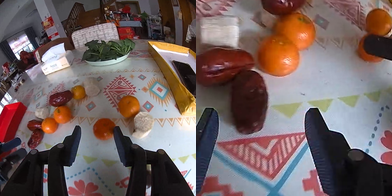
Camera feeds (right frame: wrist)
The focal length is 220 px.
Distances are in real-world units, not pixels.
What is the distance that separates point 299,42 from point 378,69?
10.3 cm

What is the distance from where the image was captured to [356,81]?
0.209 meters

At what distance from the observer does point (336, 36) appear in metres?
0.236

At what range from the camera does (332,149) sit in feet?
0.289

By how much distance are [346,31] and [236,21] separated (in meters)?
0.139

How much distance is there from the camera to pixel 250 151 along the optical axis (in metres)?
0.145

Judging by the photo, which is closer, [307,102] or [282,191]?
[282,191]

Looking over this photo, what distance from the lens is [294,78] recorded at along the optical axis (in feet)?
0.617

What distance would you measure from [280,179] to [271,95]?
67mm

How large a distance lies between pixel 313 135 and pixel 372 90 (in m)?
0.130

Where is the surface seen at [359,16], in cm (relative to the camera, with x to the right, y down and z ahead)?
(9.4, -10.8, 27.5)

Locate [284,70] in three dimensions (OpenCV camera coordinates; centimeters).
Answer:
(-0.7, -2.1, 16.8)

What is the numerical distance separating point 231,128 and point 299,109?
0.056 m

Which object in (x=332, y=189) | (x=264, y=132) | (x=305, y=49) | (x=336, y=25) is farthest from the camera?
(x=336, y=25)

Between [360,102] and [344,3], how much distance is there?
0.529 ft

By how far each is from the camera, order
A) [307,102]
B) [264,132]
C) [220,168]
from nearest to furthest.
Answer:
[220,168] → [264,132] → [307,102]

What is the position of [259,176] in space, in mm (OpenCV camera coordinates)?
(-22, 54, 139)

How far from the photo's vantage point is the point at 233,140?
0.145 m

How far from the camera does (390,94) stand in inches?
8.51

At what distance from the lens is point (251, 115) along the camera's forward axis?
134mm

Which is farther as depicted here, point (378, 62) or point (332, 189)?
point (378, 62)

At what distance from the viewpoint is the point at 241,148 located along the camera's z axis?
144 mm

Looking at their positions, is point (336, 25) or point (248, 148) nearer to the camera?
point (248, 148)
